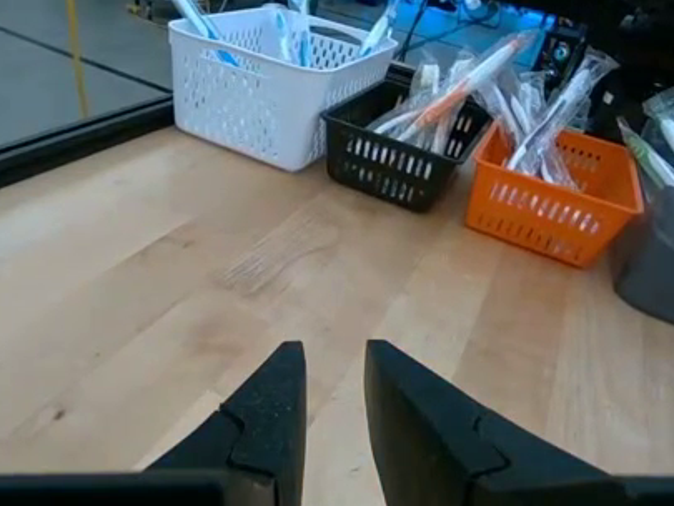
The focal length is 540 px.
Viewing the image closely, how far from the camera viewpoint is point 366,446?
23.0cm

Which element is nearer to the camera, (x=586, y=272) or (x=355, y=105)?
(x=586, y=272)

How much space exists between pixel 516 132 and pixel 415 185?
0.117 metres

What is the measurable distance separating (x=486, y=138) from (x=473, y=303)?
151 millimetres

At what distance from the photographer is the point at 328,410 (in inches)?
9.53

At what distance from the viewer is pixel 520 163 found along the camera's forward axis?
433 mm

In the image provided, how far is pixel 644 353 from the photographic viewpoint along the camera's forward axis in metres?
0.334

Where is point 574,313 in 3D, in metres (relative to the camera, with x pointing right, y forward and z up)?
(0.149, 0.354, -0.039)

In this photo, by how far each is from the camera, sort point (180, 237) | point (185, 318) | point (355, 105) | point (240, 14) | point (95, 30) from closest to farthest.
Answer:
point (185, 318) → point (180, 237) → point (355, 105) → point (240, 14) → point (95, 30)

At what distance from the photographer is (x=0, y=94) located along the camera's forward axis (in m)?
2.510

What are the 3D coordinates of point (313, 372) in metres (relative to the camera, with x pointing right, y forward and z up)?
(-0.012, 0.260, -0.058)

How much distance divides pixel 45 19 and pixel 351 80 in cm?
424.4

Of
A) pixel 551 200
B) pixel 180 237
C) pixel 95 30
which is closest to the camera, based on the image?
pixel 180 237

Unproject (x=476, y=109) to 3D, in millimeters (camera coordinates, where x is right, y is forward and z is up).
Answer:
(125, 505, 130)

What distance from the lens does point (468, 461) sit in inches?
2.46

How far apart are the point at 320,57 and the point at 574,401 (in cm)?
41.6

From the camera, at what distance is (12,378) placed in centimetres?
21.4

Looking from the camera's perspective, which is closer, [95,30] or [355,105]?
[355,105]

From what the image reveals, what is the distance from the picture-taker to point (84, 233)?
12.24 inches

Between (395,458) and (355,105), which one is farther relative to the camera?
(355,105)

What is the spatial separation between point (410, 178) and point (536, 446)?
35.1cm

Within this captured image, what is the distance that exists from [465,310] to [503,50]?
0.860 ft

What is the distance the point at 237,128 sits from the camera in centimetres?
43.1
